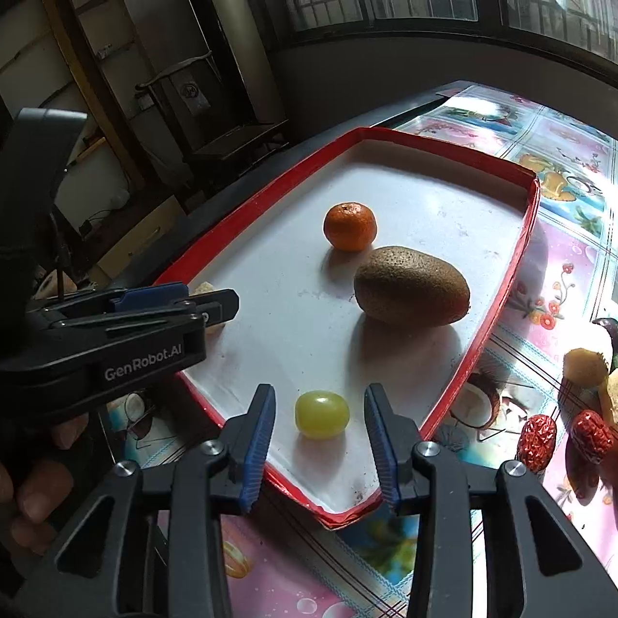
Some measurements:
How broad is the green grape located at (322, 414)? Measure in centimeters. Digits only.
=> 2.6
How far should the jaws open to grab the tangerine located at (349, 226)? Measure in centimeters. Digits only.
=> 3.6
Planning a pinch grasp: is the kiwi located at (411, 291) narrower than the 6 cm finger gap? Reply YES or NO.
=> YES.
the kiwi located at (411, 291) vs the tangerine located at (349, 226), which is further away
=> tangerine
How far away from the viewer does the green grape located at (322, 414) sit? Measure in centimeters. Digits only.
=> 12.7
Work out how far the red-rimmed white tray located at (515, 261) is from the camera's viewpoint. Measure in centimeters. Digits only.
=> 14.2
